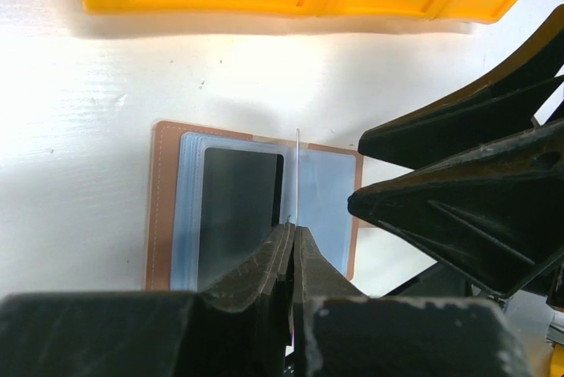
The sideways direction that takes the gripper away from the dark rectangle at (238, 207) is right.
Shifting the card at (296, 175) onto where the dark rectangle at (238, 207) is means going, along the camera's axes, 3.4 cm to the left, 2.1 cm down and 3.0 cm back.
